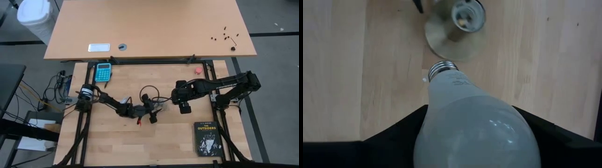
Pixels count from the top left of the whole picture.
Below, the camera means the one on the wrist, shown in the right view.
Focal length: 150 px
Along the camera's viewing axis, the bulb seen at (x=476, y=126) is 60 mm out.
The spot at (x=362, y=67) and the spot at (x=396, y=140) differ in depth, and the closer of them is the spot at (x=396, y=140).
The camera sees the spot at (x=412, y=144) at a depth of 75 mm.
